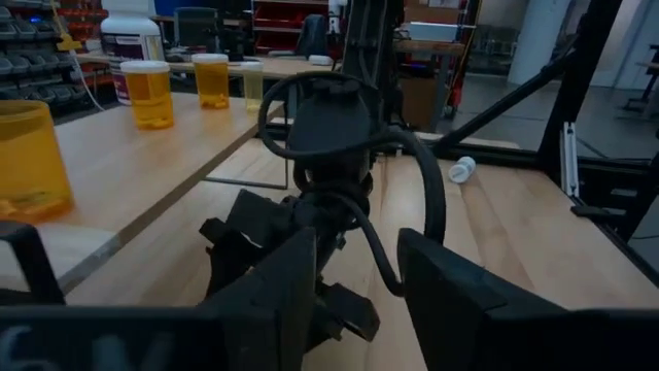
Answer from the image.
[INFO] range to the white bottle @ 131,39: 40.1 cm.
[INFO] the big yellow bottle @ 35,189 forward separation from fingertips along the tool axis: 8.6 cm.
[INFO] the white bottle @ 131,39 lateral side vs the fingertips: Left.
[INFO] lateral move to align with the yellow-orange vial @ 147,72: Left: 19.6 cm.
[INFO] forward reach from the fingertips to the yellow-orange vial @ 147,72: 25.5 cm.
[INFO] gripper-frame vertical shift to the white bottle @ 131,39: Up: 8.9 cm.
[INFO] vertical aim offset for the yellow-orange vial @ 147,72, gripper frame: Up: 5.2 cm.
